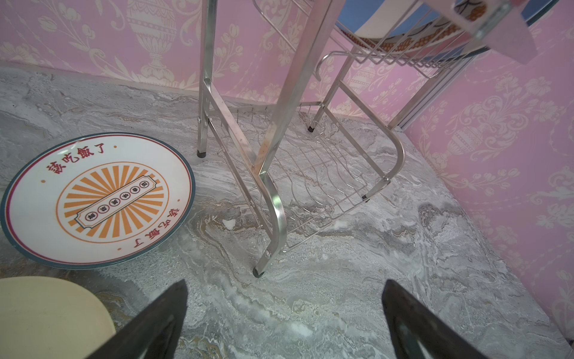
[request] the cream plate located at column 46, row 311 relative to the jaws, all three axes please
Options: right 10 inches, down 5 inches, forward 2 inches | left 10 inches, down 5 inches, forward 2 inches | right 10 inches, up 5 inches, forward 2 inches | left 10 inches, up 5 inches, forward 2 inches
[reply] left 10 inches, down 5 inches, forward 2 inches
[request] The gripper tips — how far from the sunburst plate located at column 93, row 199?
Options: 7 inches | 44 inches | 24 inches | 13 inches
[reply] 13 inches
